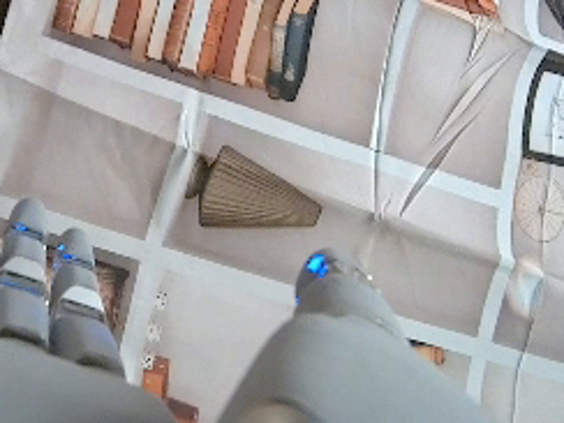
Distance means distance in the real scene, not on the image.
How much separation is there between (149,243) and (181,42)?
0.184m

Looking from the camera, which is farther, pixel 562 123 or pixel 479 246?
pixel 562 123

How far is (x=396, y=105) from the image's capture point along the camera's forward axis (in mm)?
594

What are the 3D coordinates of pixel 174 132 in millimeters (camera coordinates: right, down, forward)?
(-100, -68, 473)

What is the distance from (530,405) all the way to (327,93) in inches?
14.28

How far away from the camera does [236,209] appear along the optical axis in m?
0.508

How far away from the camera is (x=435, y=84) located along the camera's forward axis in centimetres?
61.6

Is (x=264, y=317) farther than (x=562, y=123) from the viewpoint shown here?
No

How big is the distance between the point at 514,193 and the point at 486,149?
0.052m

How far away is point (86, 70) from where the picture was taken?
441mm

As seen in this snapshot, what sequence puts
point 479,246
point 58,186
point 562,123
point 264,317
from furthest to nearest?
point 562,123 > point 479,246 > point 264,317 > point 58,186

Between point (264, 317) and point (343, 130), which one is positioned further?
point (343, 130)

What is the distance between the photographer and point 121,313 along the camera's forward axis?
0.454 m

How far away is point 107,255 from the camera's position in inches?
17.82

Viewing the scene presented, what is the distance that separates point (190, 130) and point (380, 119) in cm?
20.5

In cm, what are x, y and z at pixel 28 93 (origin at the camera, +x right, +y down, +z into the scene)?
(-22.0, -9.8, 41.1)

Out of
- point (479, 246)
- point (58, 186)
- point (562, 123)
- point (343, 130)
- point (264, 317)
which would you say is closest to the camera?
point (58, 186)

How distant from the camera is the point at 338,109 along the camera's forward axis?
56.5 cm

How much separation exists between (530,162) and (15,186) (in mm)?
540

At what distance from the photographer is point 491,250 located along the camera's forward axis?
618 mm

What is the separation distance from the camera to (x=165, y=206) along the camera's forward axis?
478 mm

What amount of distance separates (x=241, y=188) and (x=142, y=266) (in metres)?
0.119

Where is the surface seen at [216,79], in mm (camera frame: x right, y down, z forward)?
(-66, -119, 507)
